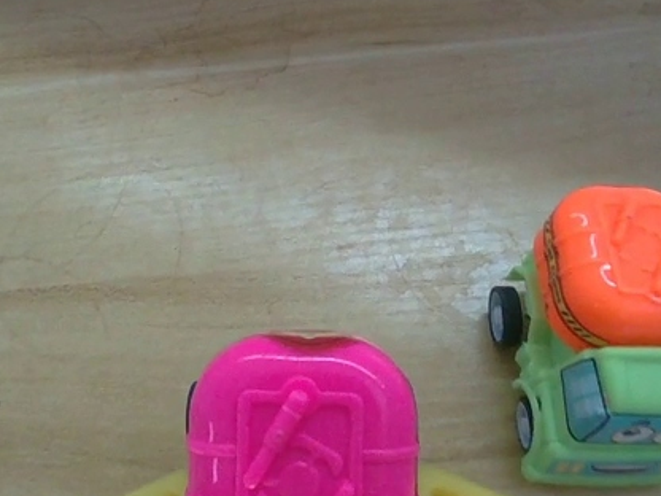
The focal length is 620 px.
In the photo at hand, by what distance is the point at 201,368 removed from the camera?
136 millimetres

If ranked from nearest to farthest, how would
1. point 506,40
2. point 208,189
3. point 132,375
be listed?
point 132,375 < point 208,189 < point 506,40

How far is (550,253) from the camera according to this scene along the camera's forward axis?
0.114 metres

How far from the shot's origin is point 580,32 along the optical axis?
0.607ft

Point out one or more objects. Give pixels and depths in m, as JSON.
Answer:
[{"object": "magenta-topped truck", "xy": [301, 471], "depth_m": 0.062}, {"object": "orange-topped truck", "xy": [610, 337], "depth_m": 0.105}]

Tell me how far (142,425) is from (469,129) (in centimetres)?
11.1

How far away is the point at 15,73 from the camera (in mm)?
188

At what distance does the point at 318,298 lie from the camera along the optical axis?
144mm

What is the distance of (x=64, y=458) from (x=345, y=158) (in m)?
0.099

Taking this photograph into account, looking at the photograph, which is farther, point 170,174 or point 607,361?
point 170,174

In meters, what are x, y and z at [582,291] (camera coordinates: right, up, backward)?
(0.042, -0.007, -0.106)

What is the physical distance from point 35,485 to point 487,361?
0.099 meters

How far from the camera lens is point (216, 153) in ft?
0.550

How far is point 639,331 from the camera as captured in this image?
0.103m

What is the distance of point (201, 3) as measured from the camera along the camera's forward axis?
20.0 centimetres

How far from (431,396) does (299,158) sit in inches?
2.81

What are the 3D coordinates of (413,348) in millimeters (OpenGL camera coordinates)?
(18, -22, -137)

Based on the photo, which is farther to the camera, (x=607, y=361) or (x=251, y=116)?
(x=251, y=116)
